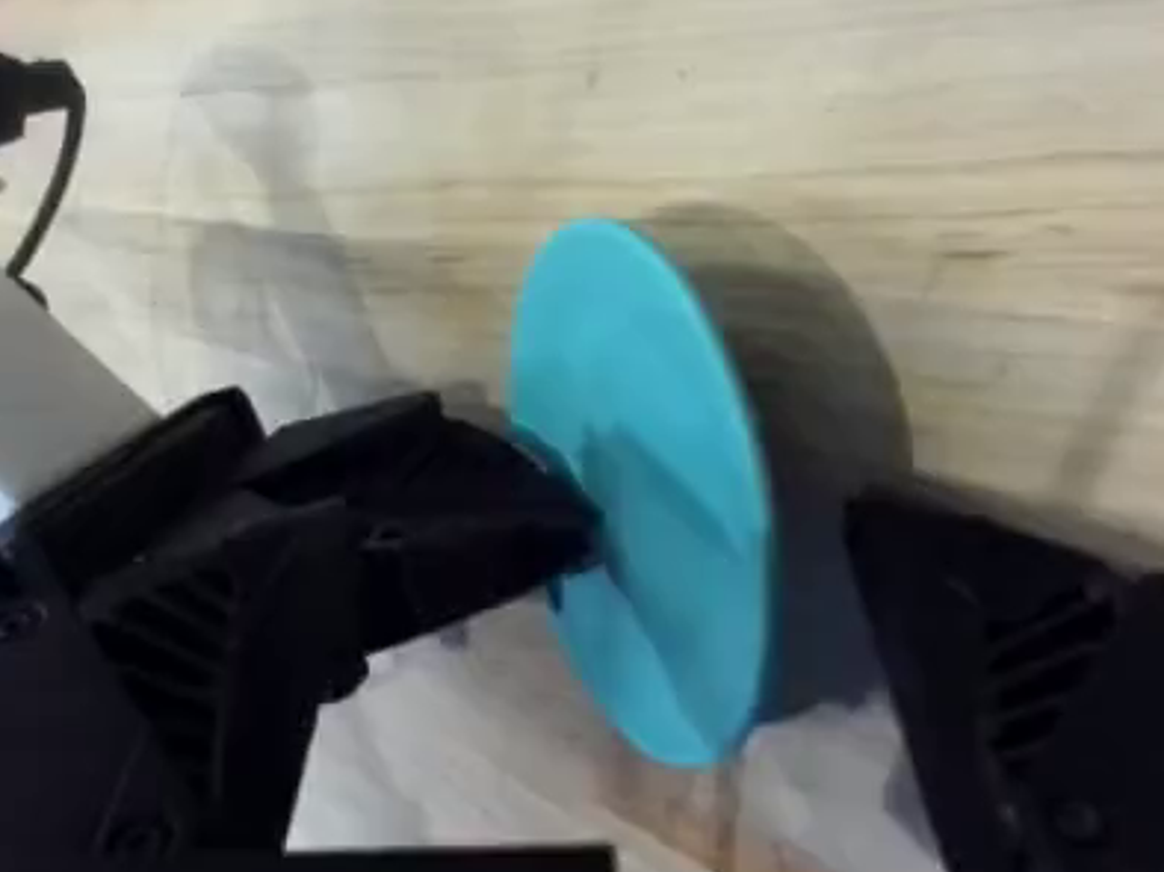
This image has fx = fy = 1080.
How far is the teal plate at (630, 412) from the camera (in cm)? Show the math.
Physical span ≈ 10.8 cm
Opposite edges: (588, 219), (710, 761)
Span in the image = √((710 − 588)² + (761 − 219)²) = 556 px
Distance from the camera = focal length × physical span ÷ span in the image = 1080 × 10.8 ÷ 556 = 21.0 cm
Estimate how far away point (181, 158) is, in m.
0.41
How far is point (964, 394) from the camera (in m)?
0.19
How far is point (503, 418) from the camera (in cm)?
28.7
